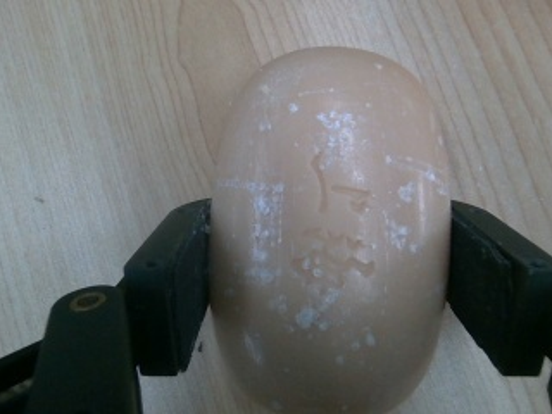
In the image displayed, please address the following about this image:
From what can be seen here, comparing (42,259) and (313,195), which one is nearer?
(313,195)

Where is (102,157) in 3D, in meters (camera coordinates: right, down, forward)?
(-0.051, -0.015, 0.114)

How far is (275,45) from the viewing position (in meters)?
0.12

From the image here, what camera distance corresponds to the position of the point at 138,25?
4.66 inches

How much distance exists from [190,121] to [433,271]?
0.262 ft

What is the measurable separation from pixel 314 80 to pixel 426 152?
28 mm

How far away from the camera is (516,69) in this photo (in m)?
0.11

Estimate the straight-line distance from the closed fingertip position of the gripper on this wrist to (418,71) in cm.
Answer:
5.6

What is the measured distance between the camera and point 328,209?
2.83 inches

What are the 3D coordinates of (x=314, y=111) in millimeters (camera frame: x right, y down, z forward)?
(8, -20, 76)

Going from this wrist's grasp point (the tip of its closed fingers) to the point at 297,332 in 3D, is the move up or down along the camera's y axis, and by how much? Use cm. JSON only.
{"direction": "down", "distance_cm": 1.8}

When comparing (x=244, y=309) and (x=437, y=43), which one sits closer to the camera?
(x=244, y=309)

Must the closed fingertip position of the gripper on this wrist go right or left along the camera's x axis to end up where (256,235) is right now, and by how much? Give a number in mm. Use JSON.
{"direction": "left", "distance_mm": 19}

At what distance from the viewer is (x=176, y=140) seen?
0.373ft

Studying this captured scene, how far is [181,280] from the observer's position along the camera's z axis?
6.9 cm

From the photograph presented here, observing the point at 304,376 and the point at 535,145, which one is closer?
the point at 304,376

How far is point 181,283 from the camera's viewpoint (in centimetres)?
6.9

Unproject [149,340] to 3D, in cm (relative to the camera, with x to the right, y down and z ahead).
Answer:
(-2.2, 2.4, 6.7)

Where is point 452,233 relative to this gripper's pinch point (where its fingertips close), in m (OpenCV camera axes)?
(0.025, 0.000, -0.029)

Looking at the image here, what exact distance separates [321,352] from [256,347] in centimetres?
1.3

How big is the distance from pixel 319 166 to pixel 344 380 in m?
0.04

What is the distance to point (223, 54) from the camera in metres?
0.12

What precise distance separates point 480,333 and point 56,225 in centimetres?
11.5

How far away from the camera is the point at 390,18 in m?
0.11
